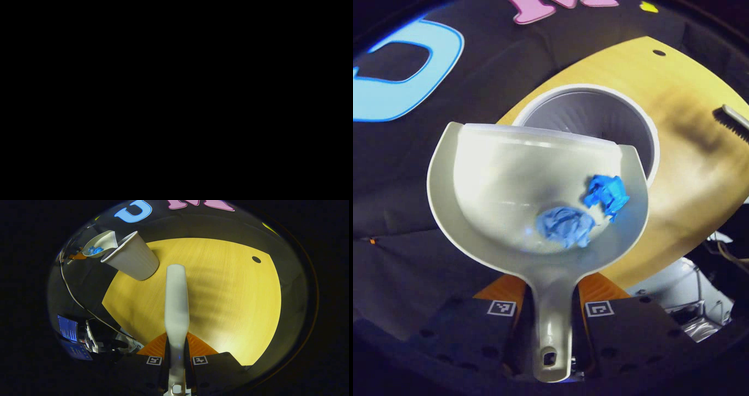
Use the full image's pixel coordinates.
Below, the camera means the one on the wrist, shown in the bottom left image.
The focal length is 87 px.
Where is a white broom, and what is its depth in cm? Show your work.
Location: (176, 306)
Endpoints: (165, 330), (188, 330)
Span in the image = 188 - 165 = 23 px
Physical span ≈ 2.6 cm
Depth = focal length · physical span / span in the image = 87 · 2.6 / 23 = 9.8 cm
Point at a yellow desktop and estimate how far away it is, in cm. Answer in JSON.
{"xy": [223, 289], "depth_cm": 23.9}
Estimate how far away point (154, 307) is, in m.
0.300
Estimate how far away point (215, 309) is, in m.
0.233
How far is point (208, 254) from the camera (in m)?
0.288
